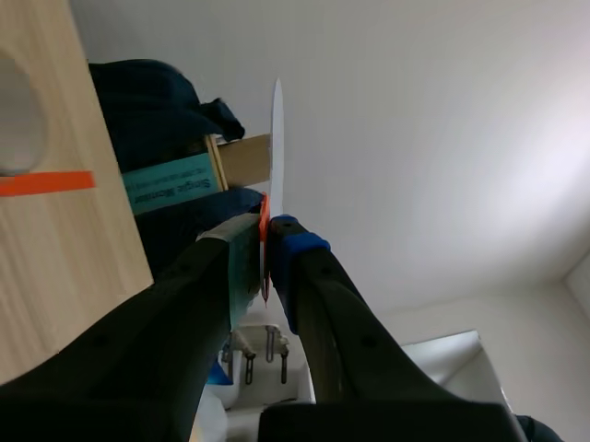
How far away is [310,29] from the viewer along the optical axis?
840 mm

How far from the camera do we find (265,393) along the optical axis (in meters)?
2.294

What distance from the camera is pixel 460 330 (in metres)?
2.224

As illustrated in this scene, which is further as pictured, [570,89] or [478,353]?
[478,353]

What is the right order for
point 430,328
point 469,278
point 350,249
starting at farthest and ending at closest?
1. point 430,328
2. point 469,278
3. point 350,249

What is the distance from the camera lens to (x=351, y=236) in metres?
1.553

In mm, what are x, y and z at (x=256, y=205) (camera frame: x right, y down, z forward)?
(-83, -25, 683)

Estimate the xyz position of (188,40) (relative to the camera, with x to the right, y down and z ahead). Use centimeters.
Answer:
(-26.1, -41.5, 83.1)

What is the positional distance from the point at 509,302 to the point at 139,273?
2344mm

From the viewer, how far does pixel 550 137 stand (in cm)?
118.7

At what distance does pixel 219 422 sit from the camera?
2.062 metres

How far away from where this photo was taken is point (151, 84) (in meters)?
0.559

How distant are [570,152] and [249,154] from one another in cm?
122.5

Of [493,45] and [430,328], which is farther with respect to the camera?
[430,328]

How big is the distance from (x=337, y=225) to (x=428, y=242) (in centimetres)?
47.9

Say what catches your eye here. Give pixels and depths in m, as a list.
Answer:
- teal box (171,184): 0.558 m

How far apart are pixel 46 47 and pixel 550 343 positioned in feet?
8.474

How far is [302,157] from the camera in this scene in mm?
1154
